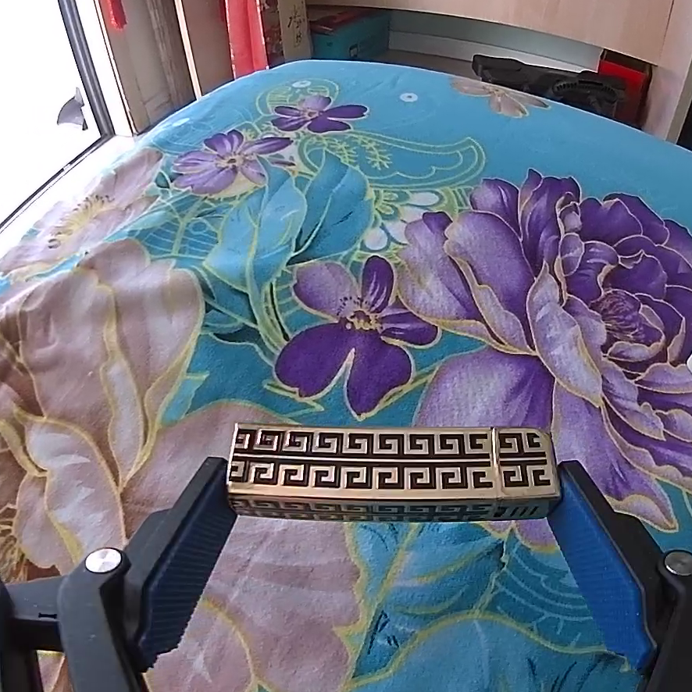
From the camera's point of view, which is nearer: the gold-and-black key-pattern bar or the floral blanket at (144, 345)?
the gold-and-black key-pattern bar

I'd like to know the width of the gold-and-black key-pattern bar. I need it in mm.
22 mm

